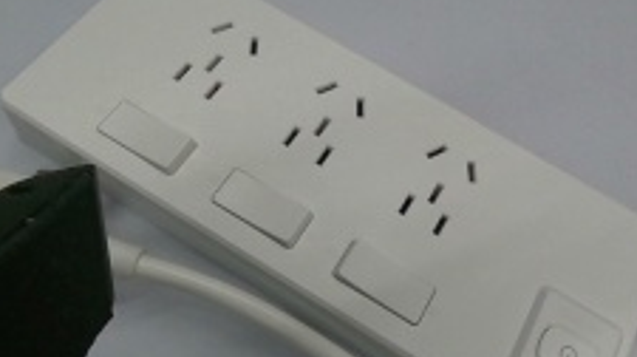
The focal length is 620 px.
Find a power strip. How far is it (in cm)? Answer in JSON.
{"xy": [445, 253], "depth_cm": 19.5}
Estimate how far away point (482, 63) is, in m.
0.261
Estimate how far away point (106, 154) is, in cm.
19.2
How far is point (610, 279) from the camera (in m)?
0.199
